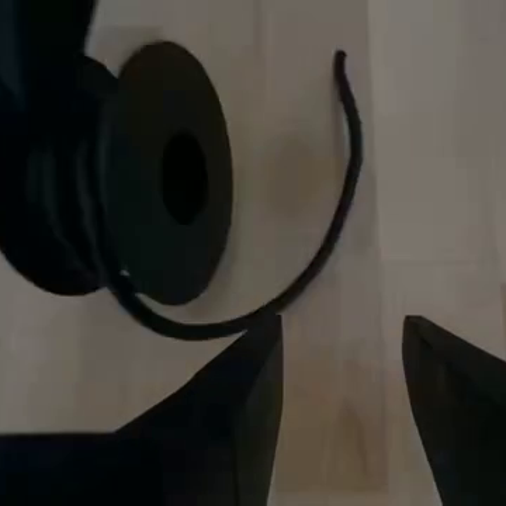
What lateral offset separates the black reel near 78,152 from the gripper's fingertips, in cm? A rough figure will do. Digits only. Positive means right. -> -6
